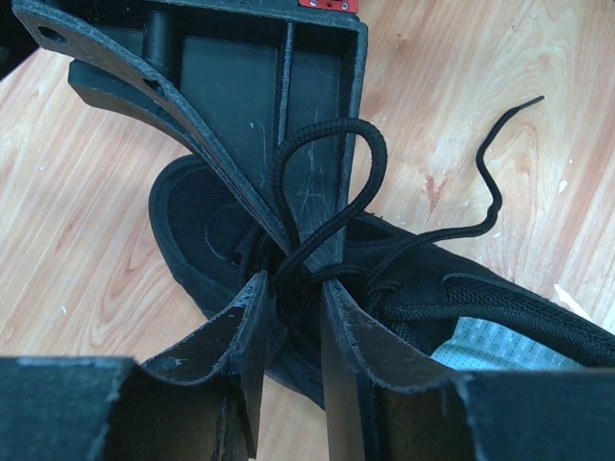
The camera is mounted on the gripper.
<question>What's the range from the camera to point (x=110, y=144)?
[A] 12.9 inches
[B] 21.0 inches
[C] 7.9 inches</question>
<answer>[A]</answer>
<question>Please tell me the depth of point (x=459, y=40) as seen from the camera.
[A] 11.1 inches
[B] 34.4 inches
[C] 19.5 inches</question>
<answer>[A]</answer>
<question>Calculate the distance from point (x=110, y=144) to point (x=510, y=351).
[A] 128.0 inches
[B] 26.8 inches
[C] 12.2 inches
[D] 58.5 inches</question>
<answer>[C]</answer>
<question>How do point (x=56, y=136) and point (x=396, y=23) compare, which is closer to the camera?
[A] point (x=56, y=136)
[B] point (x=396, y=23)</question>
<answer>[B]</answer>
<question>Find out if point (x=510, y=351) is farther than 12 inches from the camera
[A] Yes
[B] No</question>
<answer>[B]</answer>
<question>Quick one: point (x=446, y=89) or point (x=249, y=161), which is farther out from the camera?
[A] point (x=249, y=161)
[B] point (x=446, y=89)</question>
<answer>[B]</answer>
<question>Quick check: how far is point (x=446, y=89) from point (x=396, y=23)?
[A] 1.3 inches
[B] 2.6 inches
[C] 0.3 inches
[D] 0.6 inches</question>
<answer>[B]</answer>
